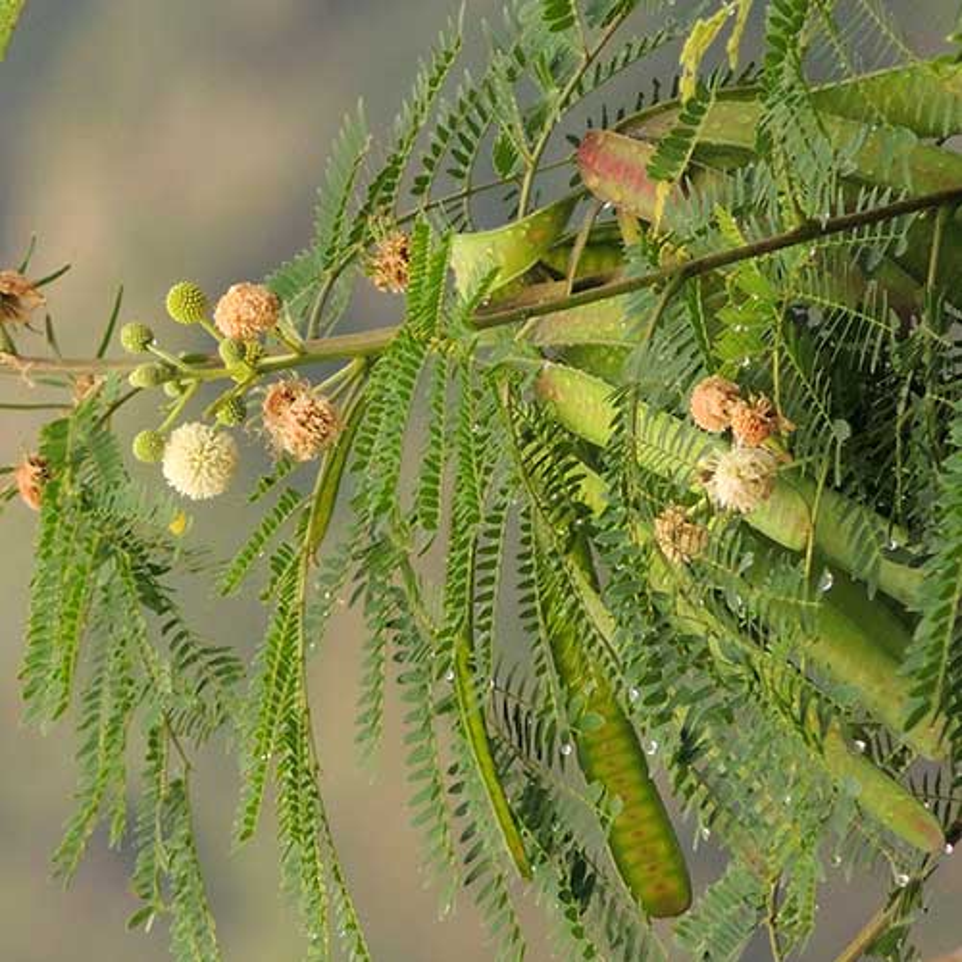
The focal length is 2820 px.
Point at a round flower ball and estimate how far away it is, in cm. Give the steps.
Pixel: (299, 420)
Endpoints: (272, 385), (322, 449)
Size in pixels = sqrt((322 - 272)^2 + (449 - 385)^2) = 81 px
True size: about 2.0 cm
Depth = focal length * true size / size in pixels = 2820 * 2.0 / 81 = 69.6 cm
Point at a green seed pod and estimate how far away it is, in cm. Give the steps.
Pixel: (508, 247)
Endpoints: (455, 274), (574, 206)
Size in pixels = sqrt((574 - 455)^2 + (274 - 206)^2) = 137 px
True size: about 3.3 cm
Depth = focal length * true size / size in pixels = 2820 * 3.3 / 137 = 67.9 cm
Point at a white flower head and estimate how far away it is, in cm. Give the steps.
Pixel: (741, 478)
Endpoints: (708, 493), (778, 462)
Size in pixels = sqrt((778 - 708)^2 + (493 - 462)^2) = 77 px
True size: about 1.7 cm
Depth = focal length * true size / size in pixels = 2820 * 1.7 / 77 = 62.3 cm
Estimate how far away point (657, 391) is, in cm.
67.4
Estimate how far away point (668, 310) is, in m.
0.666
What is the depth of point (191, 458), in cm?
69.1
